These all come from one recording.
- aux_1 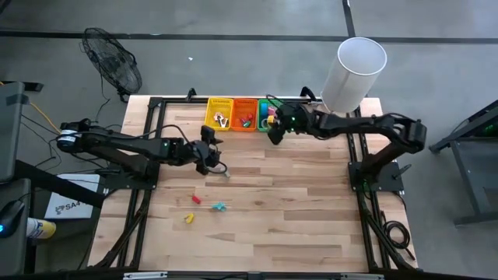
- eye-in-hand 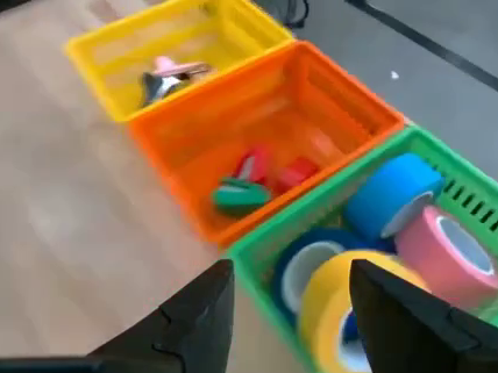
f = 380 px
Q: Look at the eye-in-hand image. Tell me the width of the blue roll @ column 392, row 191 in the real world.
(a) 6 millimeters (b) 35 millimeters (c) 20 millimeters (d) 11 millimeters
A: b
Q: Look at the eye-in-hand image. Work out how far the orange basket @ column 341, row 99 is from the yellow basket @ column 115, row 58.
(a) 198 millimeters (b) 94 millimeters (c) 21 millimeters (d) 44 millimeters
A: a
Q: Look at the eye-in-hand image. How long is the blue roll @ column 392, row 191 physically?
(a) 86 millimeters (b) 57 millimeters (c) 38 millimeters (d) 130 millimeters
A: b
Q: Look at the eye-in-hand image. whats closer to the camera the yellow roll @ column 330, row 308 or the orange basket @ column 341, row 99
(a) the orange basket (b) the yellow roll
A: b
